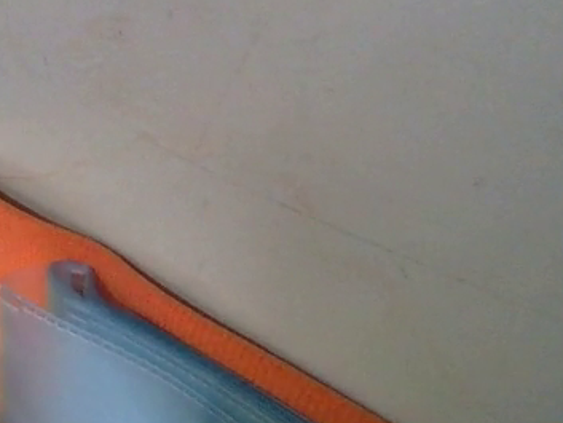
Prompt: Which is farther away in this picture, pixel <147, 118> or pixel <507, 388>?
1: pixel <147, 118>
2: pixel <507, 388>
Response: 1

Prompt: which of pixel <26, 198> and pixel <262, 122> does the camera see from farther away
1: pixel <262, 122>
2: pixel <26, 198>
Response: 2

Prompt: depth from camera for pixel <227, 395>
1: 16.7cm
2: 8.8cm
Response: 2

